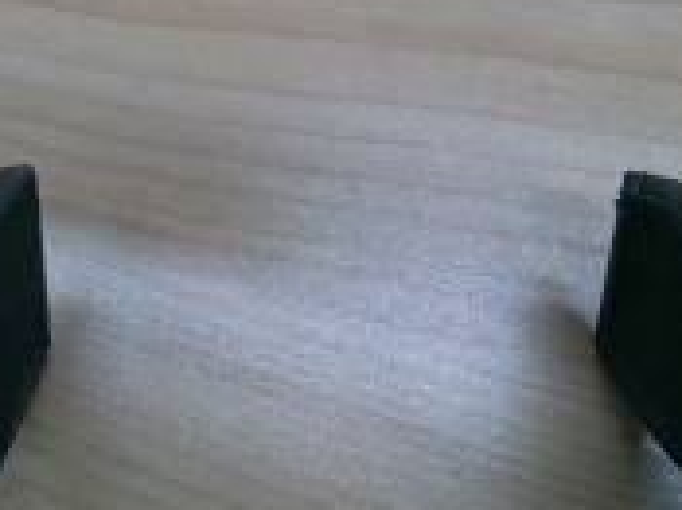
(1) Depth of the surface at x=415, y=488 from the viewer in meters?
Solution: 0.101 m
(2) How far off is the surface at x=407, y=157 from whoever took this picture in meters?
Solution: 0.119 m
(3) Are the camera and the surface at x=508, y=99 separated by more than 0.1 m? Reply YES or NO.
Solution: YES
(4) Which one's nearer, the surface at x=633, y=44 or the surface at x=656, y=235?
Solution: The surface at x=656, y=235
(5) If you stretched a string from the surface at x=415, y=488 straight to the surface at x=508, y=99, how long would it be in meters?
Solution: 0.057 m
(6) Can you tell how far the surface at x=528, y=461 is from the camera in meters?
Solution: 0.103 m
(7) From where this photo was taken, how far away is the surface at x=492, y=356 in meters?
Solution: 0.108 m
